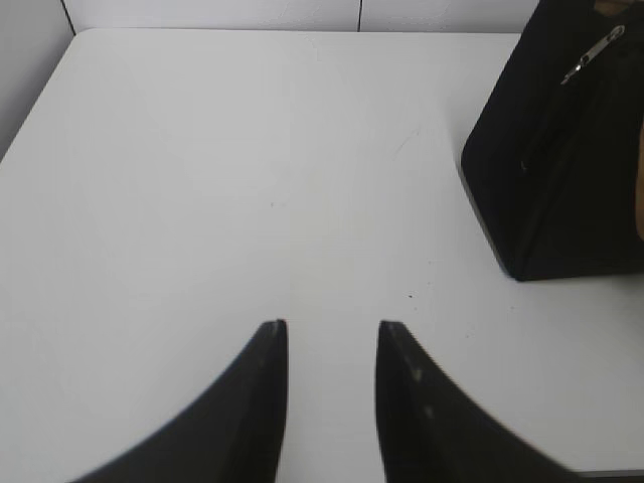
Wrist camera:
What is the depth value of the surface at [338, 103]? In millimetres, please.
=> approximately 606 millimeters
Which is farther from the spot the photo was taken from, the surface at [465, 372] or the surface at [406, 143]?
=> the surface at [406, 143]
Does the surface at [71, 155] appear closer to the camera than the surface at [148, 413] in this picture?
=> no
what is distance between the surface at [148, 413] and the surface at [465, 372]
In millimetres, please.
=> approximately 227 millimeters
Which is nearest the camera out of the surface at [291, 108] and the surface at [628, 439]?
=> the surface at [628, 439]
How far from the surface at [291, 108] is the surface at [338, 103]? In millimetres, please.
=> approximately 59 millimeters
